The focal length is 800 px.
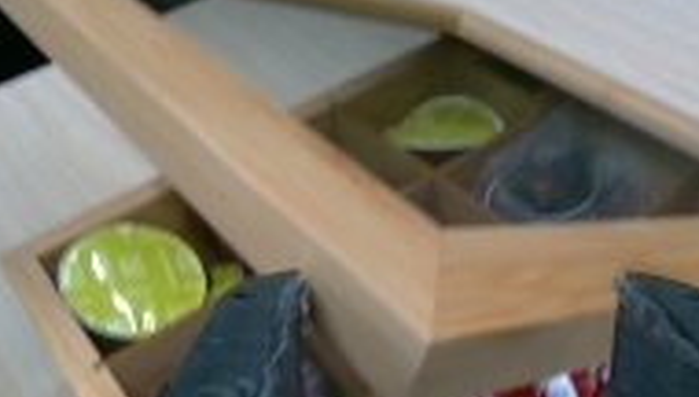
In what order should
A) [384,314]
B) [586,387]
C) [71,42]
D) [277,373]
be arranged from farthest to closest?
[586,387] > [71,42] > [384,314] > [277,373]

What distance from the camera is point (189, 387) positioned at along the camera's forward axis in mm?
71

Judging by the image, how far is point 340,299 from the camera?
0.116m

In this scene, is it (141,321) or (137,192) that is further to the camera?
(137,192)

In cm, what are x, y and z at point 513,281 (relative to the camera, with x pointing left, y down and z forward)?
(-2.6, 1.3, 12.5)

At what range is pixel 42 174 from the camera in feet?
1.577

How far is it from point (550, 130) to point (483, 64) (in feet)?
0.200

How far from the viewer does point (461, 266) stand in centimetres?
12.7

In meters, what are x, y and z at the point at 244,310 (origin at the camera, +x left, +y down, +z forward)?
(0.012, 0.013, 0.090)

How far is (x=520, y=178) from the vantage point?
0.307 m

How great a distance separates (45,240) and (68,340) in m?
0.056

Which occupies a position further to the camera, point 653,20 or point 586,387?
point 653,20

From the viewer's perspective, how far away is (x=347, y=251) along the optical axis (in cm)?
11.9

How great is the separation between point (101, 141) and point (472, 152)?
268mm

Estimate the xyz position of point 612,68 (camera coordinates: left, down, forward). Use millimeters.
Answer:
(-160, -79, 488)

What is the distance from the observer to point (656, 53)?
0.494 meters

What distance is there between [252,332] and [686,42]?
48.4cm

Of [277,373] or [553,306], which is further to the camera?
[553,306]

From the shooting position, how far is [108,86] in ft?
0.596

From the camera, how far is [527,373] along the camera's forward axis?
117mm

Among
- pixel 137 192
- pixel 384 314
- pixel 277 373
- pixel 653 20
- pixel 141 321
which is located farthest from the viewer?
pixel 653 20

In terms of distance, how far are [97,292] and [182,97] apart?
0.147m

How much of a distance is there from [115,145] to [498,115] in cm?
25.3
